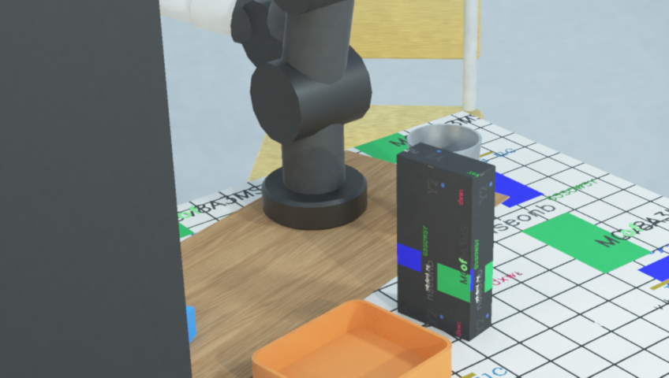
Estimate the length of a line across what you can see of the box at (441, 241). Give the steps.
Actual size ≈ 9.6 cm
Edge pixels: (397, 240), (493, 243)
Size in the image = sqrt((493 - 397)^2 + (243 - 240)^2) = 96 px
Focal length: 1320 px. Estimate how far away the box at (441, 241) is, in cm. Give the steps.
Depth = focal length * actual size / size in the image = 1320 * 9.6 / 96 = 132.0 cm
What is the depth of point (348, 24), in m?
1.409
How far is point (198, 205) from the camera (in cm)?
155.7
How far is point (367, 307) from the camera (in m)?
1.277
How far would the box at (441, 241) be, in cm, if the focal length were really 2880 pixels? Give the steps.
Depth = focal length * actual size / size in the image = 2880 * 9.6 / 96 = 288.0 cm
